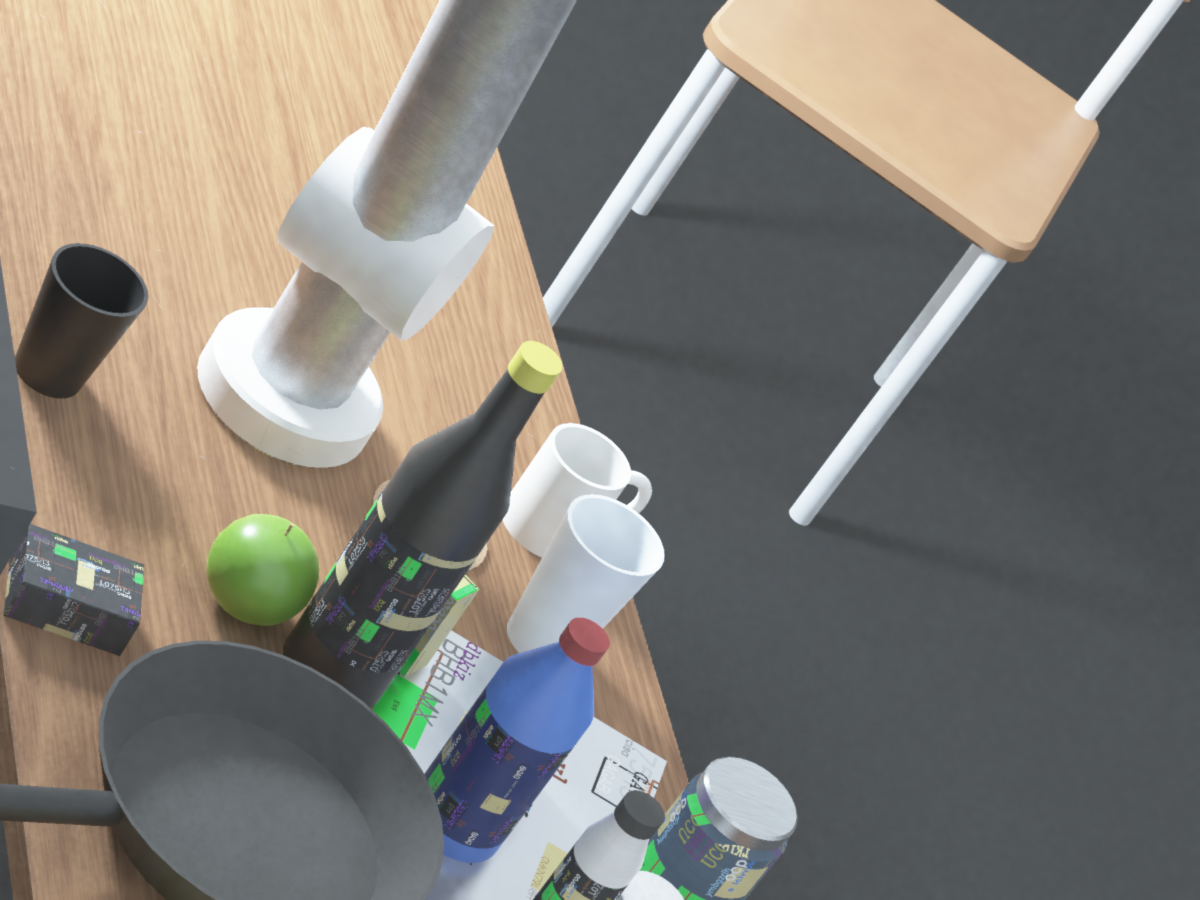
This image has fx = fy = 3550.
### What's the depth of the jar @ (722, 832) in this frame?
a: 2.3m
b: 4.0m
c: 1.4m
a

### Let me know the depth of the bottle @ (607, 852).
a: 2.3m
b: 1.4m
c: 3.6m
a

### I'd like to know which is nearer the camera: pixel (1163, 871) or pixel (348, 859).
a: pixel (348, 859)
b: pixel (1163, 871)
a

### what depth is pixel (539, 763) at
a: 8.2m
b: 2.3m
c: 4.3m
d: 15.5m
b

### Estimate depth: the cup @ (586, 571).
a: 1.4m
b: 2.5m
b

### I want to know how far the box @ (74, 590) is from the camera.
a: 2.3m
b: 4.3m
a

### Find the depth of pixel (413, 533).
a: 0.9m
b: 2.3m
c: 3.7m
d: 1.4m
b

